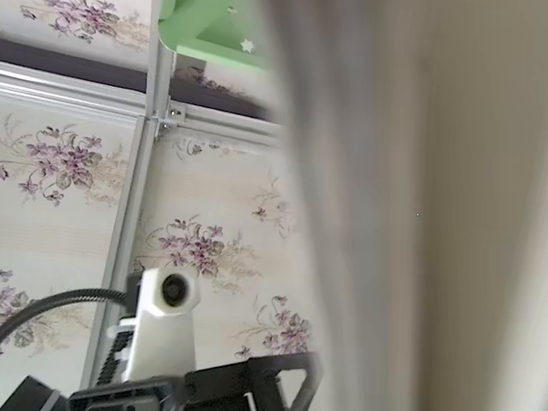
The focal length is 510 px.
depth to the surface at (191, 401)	375 mm
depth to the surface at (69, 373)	808 mm
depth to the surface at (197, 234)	897 mm
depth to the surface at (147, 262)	868 mm
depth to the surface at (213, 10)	373 mm
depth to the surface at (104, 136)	903 mm
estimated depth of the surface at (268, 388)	400 mm
